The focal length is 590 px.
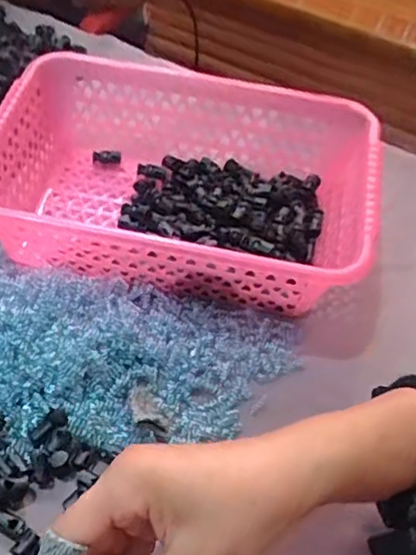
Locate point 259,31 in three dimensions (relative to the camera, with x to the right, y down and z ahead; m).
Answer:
(0.094, -0.506, 1.511)

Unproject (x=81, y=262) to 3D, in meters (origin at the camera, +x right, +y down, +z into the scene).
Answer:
(-0.104, -0.010, 0.490)

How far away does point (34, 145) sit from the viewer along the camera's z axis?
57.0cm

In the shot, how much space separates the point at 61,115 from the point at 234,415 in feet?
1.15

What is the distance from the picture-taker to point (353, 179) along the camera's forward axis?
556 millimetres

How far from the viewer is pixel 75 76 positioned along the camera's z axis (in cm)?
59.7

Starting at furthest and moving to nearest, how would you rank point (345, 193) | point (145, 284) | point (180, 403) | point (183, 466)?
point (345, 193) → point (145, 284) → point (180, 403) → point (183, 466)

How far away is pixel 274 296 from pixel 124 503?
260 mm

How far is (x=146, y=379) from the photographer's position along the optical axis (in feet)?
1.43

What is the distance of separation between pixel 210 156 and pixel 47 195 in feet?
0.53

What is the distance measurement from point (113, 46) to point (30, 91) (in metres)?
0.27

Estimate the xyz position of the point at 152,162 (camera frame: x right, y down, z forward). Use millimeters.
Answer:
(-59, -106, 630)

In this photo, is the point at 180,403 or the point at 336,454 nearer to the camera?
the point at 336,454

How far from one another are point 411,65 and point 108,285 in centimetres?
96.8

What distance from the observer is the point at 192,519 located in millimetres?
250

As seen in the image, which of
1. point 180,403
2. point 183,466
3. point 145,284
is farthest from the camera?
point 145,284

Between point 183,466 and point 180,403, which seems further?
point 180,403

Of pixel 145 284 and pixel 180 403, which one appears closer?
pixel 180 403

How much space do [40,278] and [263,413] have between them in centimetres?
20.0

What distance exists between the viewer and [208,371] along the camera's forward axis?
449 millimetres

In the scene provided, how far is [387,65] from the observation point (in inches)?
50.77

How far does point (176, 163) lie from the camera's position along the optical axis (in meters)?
0.61

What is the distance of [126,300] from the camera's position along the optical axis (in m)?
0.48
